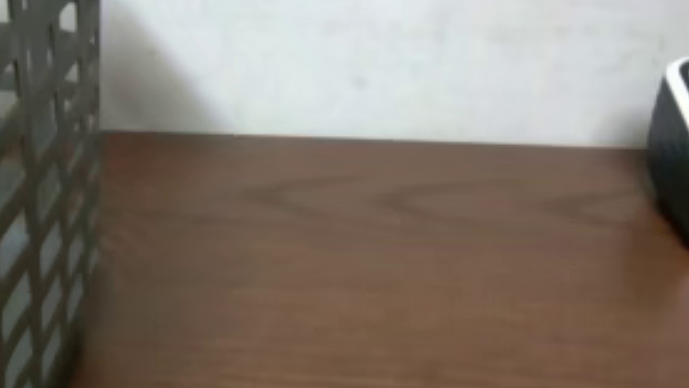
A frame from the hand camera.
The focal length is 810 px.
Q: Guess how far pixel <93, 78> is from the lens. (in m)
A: 0.325 m
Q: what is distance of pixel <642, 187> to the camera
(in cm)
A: 56.7 cm
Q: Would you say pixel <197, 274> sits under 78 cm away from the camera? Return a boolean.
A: true
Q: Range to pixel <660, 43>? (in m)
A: 0.565 m
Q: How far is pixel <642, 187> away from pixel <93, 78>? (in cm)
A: 39.3 cm
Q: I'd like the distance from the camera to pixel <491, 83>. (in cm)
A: 57.4 cm
